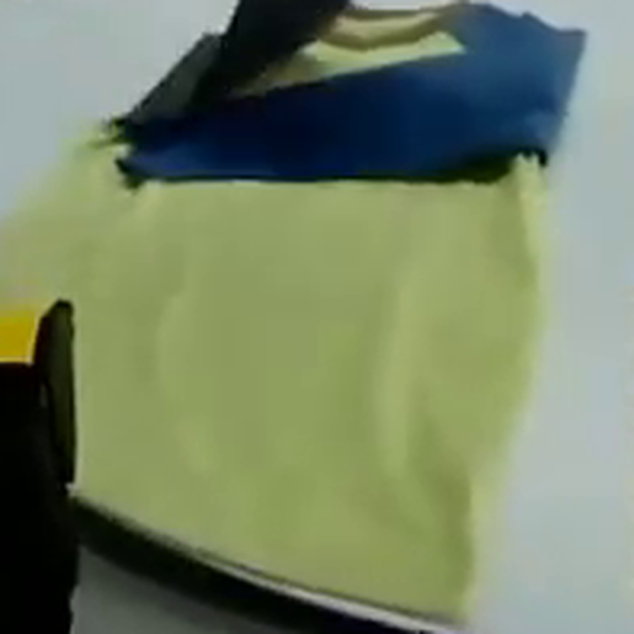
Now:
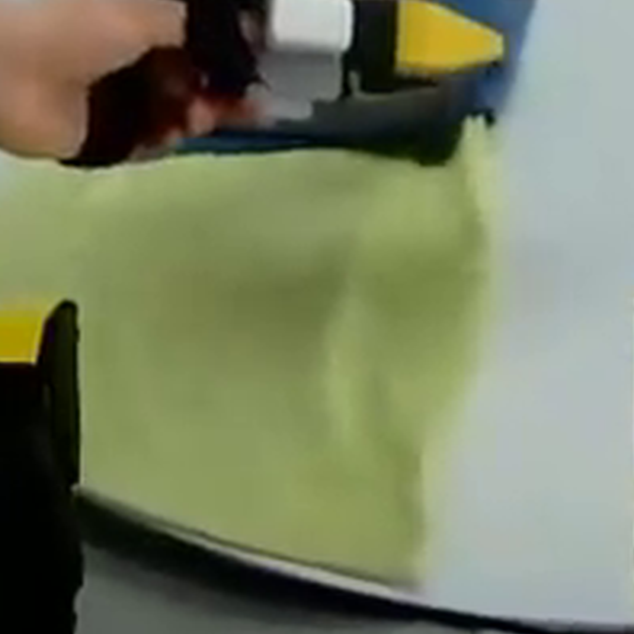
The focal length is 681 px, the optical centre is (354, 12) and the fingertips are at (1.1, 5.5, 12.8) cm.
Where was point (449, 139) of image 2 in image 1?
[497, 174]
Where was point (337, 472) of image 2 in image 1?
[385, 506]
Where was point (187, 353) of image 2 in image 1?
[225, 378]
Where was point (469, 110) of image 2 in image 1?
[520, 148]
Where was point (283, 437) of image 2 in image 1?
[327, 468]
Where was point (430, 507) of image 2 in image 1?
[479, 544]
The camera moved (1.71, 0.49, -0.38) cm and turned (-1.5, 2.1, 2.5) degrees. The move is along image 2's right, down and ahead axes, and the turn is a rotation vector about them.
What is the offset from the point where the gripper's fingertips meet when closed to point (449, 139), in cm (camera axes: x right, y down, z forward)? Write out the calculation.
Match in image 1: (497, 174)
Lens distortion: too large to triangulate
Estimated depth: about 37.1 cm
Right of the camera: about 5.3 cm
Down from the camera: about 7.1 cm
Offset = (right, down, depth) - fingertips = (5.3, 7.1, 37.1) - (1.1, 5.5, 12.8) = (4.2, 1.6, 24.3) cm
Between the fingers? no
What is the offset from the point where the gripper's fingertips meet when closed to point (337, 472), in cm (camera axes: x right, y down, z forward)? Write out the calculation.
Match in image 1: (385, 506)
Lens distortion: too large to triangulate
Estimated depth: about 21.5 cm
Right of the camera: about -0.6 cm
Down from the camera: about 17.5 cm
Offset = (right, down, depth) - fingertips = (-0.6, 17.5, 21.5) - (1.1, 5.5, 12.8) = (-1.7, 12.0, 8.7) cm
Between the fingers? no
